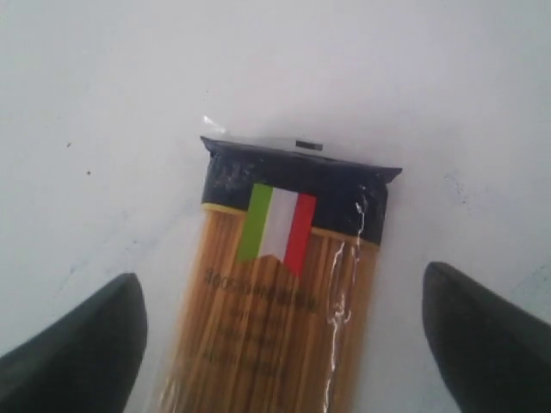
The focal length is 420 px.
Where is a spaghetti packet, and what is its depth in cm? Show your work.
Location: (272, 322)
Endpoints: (192, 276), (367, 304)
Span in the image = sqrt((367 - 192)^2 + (304 - 276)^2) = 177 px
True span ≈ 7.9 cm
Depth = focal length * true span / span in the image = 420 * 7.9 / 177 = 18.7 cm
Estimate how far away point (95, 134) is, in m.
0.252
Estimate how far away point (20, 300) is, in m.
0.231
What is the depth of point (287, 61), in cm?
24.4
